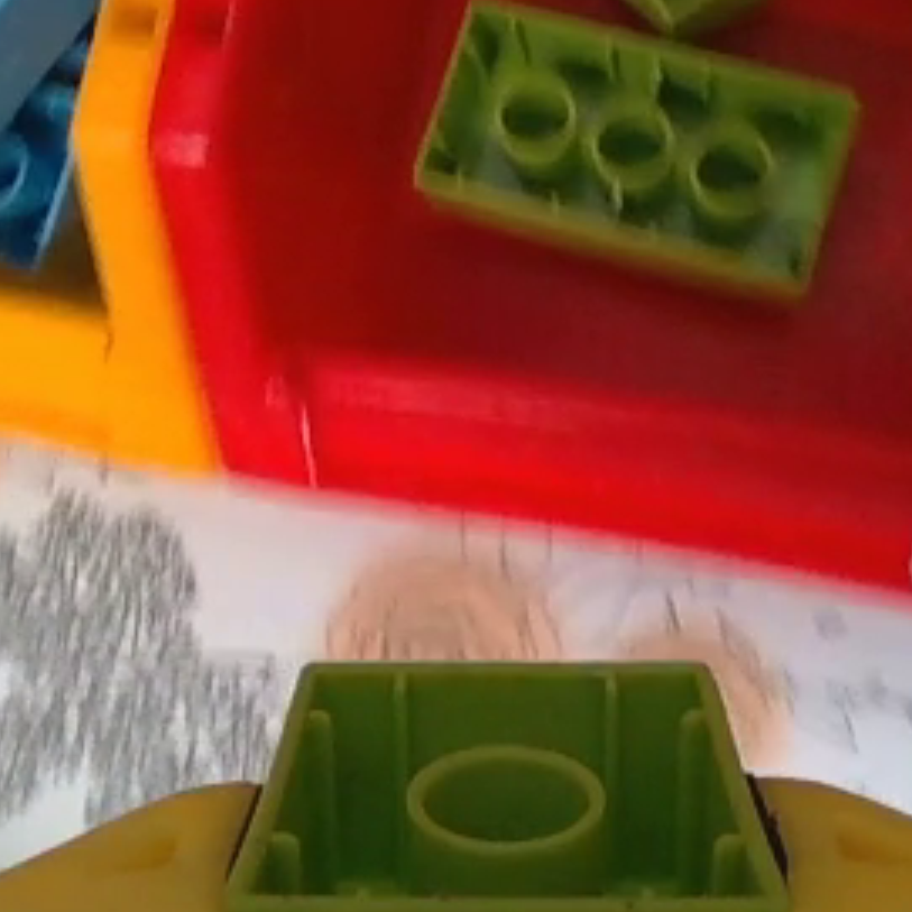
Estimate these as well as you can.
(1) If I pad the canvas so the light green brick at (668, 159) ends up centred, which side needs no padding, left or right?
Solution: Left.
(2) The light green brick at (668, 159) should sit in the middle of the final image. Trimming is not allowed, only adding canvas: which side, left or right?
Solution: Right.
